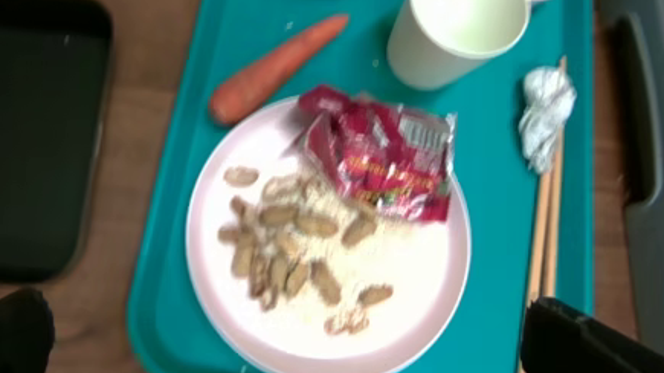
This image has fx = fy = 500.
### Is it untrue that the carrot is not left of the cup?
Yes.

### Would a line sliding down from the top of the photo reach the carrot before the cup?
No.

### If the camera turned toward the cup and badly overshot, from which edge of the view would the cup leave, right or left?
Left.

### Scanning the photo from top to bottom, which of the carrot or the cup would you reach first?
The cup.

